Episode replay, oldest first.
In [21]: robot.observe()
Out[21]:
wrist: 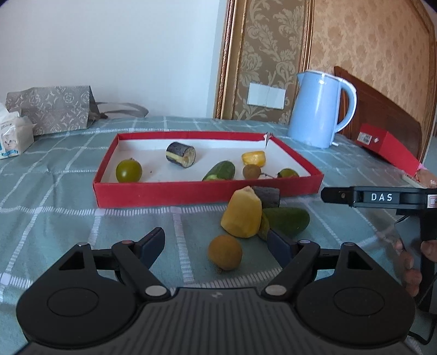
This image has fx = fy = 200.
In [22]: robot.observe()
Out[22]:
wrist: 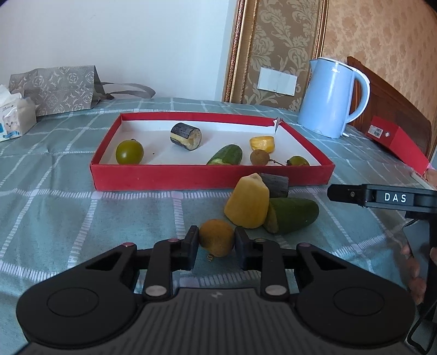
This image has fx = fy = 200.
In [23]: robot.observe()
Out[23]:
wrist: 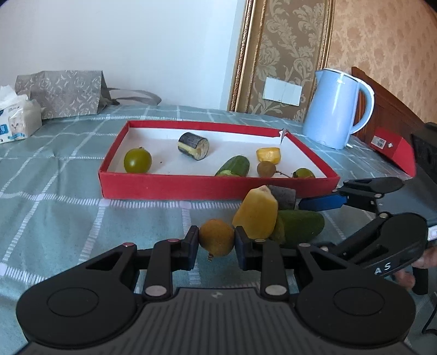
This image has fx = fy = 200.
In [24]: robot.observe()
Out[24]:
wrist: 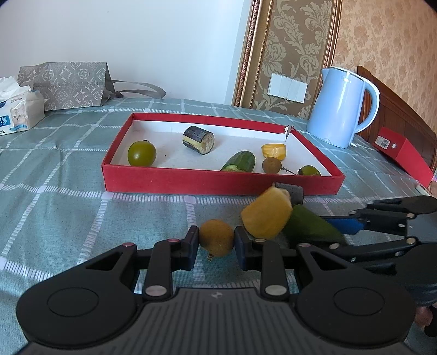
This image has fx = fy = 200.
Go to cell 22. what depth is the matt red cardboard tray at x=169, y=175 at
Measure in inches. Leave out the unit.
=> 8.0
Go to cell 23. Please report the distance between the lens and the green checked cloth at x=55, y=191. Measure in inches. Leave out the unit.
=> 7.4
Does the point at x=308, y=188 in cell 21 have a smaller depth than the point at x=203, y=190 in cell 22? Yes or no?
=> No.
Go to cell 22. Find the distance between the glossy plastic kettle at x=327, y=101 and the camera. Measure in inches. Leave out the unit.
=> 19.4
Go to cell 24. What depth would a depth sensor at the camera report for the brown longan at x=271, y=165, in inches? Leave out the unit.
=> 10.9
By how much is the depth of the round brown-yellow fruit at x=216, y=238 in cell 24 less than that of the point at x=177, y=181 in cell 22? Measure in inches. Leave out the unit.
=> 3.0
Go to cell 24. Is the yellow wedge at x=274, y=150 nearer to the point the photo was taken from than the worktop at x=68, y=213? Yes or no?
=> No.
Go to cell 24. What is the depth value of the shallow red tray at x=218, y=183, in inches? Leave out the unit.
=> 8.4
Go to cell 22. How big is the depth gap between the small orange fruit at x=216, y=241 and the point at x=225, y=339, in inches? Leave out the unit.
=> 3.8
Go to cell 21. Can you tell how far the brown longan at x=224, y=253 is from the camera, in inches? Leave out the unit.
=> 6.4
